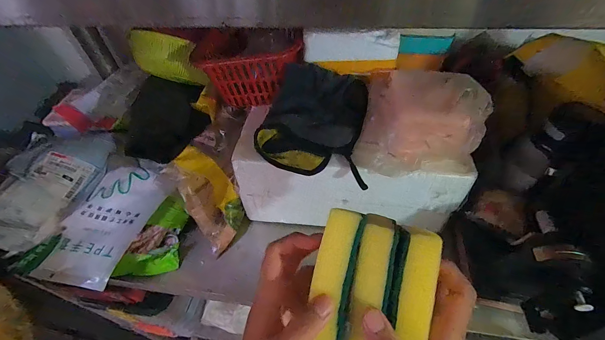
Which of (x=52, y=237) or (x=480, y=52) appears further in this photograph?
(x=480, y=52)

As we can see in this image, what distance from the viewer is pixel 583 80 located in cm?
39.7

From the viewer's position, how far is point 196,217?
459 mm

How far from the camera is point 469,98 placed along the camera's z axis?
35.9 centimetres

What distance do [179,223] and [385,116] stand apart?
398 mm

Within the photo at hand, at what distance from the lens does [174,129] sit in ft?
1.781

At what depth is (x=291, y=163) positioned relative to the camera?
0.398m

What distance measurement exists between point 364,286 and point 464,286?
79 millimetres

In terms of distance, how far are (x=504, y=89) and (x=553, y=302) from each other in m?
0.334

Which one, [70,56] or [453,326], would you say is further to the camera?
[70,56]

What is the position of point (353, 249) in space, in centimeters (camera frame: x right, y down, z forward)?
(3.8, 6.0, 21.2)

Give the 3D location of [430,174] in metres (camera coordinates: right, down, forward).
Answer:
(0.176, 0.006, 0.384)

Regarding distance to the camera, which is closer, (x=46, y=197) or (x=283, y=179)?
(x=283, y=179)

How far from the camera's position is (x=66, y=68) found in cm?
72.8

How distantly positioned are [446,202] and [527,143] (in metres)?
0.180

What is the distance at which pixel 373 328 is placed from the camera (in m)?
0.197

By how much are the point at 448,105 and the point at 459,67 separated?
219 millimetres

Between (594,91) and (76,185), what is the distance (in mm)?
838

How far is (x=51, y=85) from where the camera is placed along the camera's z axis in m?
0.714

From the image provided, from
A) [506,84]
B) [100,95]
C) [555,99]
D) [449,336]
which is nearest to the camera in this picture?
[449,336]

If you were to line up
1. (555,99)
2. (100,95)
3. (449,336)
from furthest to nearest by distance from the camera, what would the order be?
(100,95) → (555,99) → (449,336)

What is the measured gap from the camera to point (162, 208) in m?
0.484

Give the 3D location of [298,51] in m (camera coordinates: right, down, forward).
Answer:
(-0.006, -0.178, 0.418)
